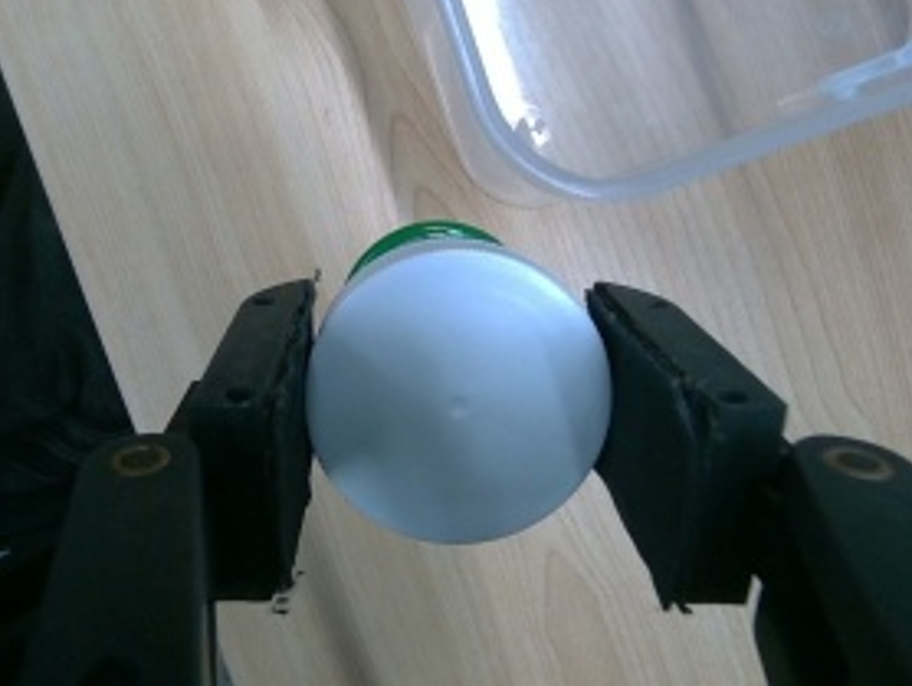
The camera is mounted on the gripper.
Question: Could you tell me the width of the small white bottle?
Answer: around 3.8 centimetres

